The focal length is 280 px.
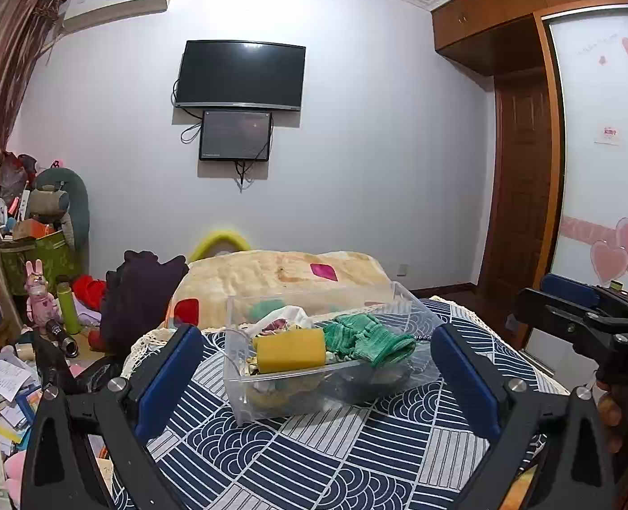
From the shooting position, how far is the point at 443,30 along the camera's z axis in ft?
4.769

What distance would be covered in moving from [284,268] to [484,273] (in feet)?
6.848

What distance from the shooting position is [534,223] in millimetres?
1603

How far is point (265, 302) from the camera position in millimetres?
387

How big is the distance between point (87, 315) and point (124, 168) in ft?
3.190

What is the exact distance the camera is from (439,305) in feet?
1.494

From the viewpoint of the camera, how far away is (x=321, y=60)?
1449 millimetres

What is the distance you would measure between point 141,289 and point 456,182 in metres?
2.232

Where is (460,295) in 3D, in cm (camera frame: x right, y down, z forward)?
(131.7, 36.9, 222.6)

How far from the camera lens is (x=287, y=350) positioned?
24.7 centimetres

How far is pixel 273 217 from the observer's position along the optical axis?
5.461 ft

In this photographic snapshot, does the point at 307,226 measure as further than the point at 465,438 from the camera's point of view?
Yes

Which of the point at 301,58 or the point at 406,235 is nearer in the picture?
the point at 301,58

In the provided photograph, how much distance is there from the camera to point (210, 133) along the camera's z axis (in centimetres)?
134.5

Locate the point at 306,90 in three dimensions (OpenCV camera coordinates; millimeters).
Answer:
(-51, -1016, 1488)

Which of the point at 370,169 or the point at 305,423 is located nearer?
the point at 305,423

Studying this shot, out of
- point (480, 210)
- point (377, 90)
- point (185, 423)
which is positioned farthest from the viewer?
point (480, 210)

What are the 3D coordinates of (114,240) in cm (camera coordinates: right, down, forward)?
(-124.8, -8.3, 139.4)

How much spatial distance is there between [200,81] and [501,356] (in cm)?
173.1

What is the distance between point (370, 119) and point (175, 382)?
1.883 m

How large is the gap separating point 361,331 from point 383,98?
1822 millimetres

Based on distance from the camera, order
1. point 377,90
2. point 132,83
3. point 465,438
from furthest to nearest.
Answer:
point 377,90
point 132,83
point 465,438

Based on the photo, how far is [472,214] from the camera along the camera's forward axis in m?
2.133
